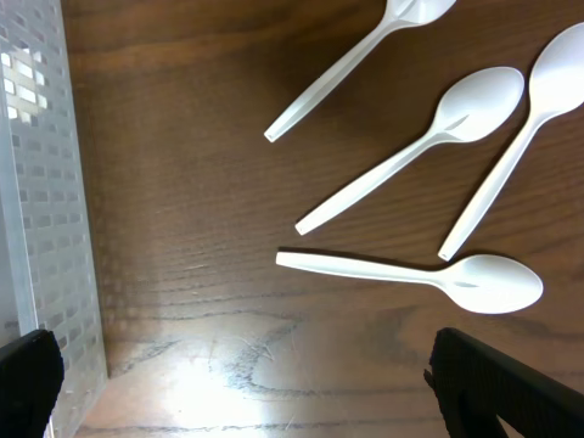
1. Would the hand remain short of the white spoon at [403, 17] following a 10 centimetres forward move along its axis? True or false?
true
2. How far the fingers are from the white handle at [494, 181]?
about 22.6 centimetres
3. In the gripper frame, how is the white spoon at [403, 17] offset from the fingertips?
right: 10.1 centimetres, then up: 8.3 centimetres, then forward: 20.2 centimetres
